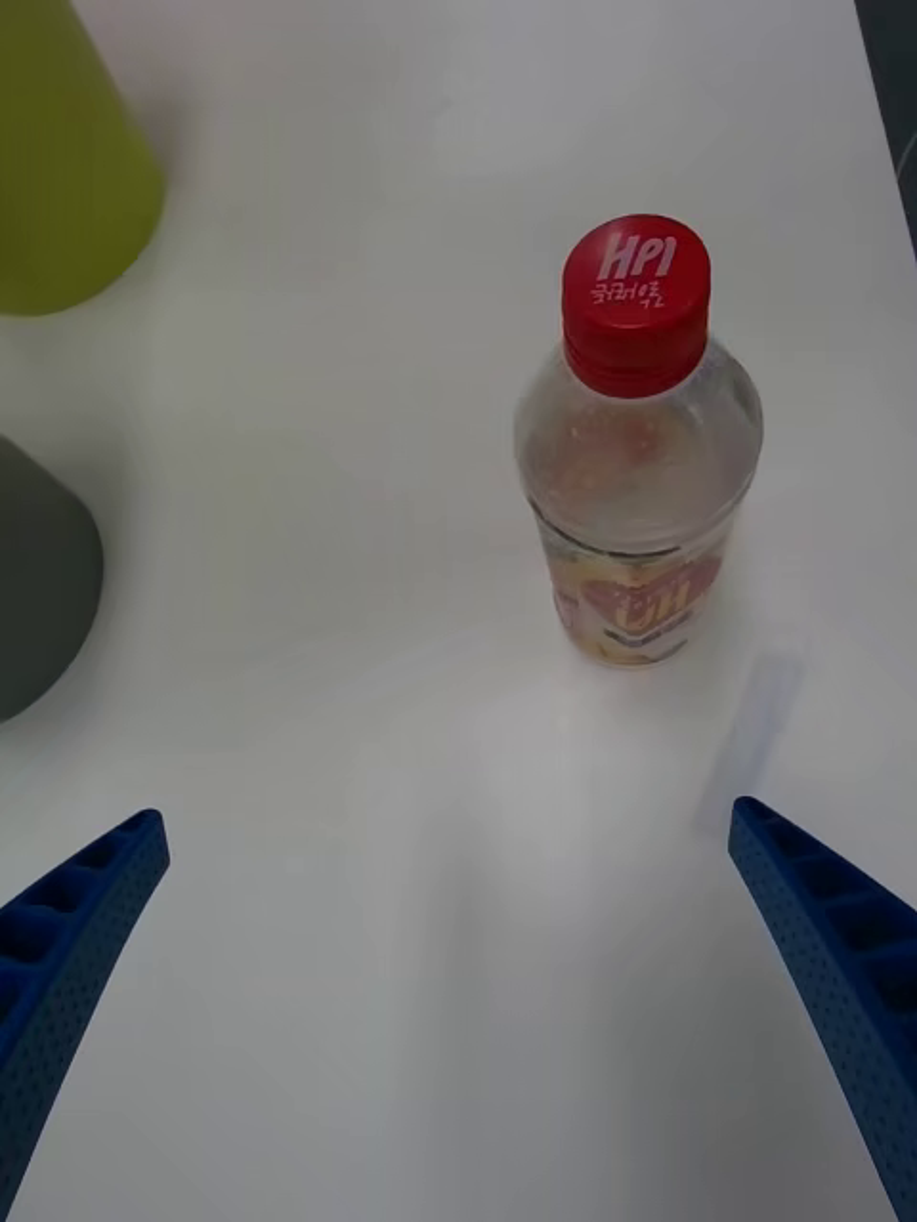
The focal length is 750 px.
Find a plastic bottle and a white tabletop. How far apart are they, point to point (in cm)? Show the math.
Plastic bottle: at (639, 501), depth ≈ 19.3 cm
White tabletop: at (384, 726), depth ≈ 35.3 cm
Difference in the image plane ≈ 11.4 cm
Depth difference = 35.3 − 19.3 = 16.0 cm
Total distance = √(difference in the image plane² + depth difference²) = √(11.4² + 16.0²) = 19.6 cm
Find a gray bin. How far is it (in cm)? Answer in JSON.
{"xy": [39, 583], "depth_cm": 36.2}
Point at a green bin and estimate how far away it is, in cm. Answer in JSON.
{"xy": [63, 170], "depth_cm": 41.2}
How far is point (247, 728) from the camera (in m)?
0.37
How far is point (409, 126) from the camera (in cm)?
45.9
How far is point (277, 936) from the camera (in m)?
0.34
